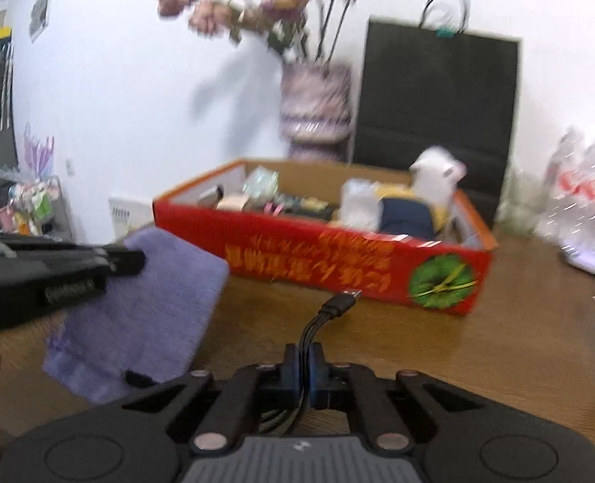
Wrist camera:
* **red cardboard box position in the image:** (323, 260)
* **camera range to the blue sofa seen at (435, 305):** Not in view.
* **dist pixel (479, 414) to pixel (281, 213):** 351 mm.
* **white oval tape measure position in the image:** Not in this picture.
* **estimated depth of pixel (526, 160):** 436 mm.
